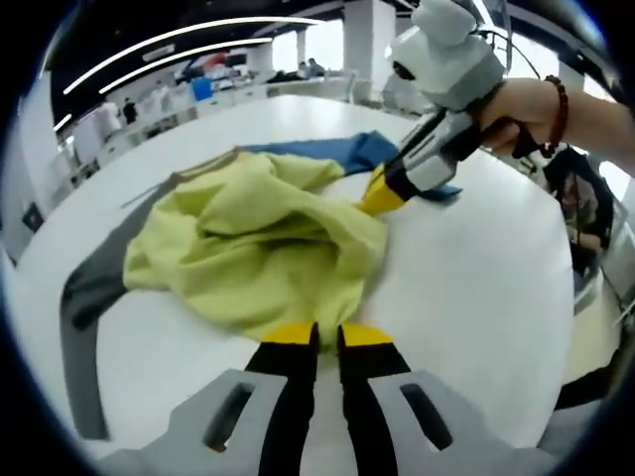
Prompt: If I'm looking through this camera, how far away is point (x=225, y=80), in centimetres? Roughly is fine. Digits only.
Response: 380

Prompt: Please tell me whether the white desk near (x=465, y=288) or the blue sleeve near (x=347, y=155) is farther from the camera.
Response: blue sleeve

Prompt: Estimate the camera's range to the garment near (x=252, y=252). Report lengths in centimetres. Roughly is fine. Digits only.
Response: 13

